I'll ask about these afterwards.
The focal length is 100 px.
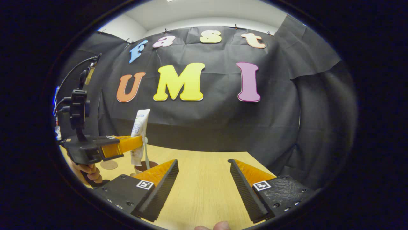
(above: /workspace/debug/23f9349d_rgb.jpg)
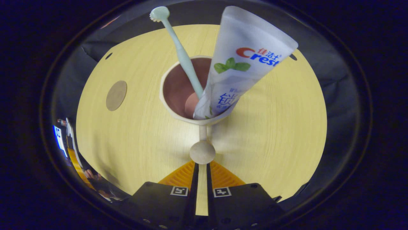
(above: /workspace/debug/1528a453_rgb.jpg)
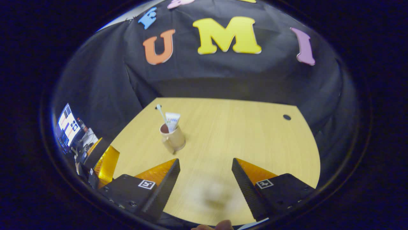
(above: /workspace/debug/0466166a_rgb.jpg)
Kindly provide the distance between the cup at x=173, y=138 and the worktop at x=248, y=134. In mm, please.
About 328 millimeters
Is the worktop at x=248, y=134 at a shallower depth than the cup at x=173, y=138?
No
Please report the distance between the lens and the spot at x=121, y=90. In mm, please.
About 840 millimeters
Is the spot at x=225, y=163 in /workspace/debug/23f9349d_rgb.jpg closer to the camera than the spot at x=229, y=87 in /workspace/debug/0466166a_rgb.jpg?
Yes
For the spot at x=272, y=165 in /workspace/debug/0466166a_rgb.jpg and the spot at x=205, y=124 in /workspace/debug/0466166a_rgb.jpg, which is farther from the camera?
The spot at x=205, y=124 in /workspace/debug/0466166a_rgb.jpg
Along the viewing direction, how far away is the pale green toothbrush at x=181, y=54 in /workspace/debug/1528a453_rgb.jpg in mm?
About 78 millimeters
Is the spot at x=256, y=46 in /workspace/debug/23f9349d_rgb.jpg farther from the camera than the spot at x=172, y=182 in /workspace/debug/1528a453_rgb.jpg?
Yes
